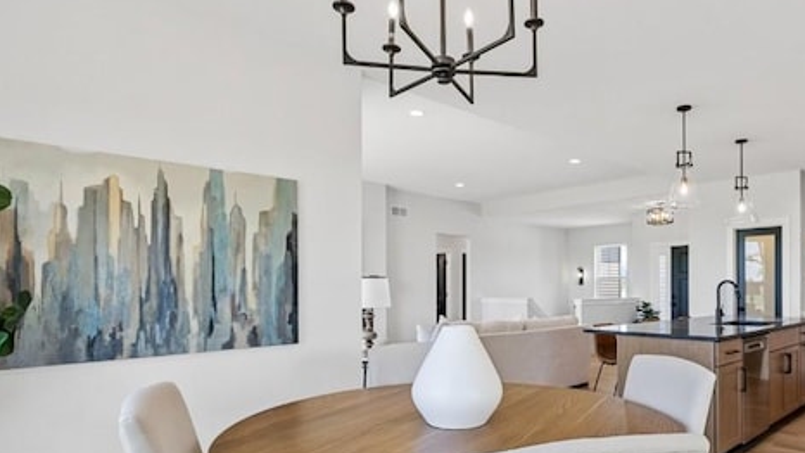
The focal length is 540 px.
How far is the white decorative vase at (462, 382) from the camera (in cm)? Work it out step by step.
Edges: (456, 322), (456, 430)
Actual size ≈ 33.0 cm
Size in pixels = 430 - 322 = 108 px
Depth = focal length · actual size / size in pixels = 540 · 33.0 / 108 = 165.0 cm
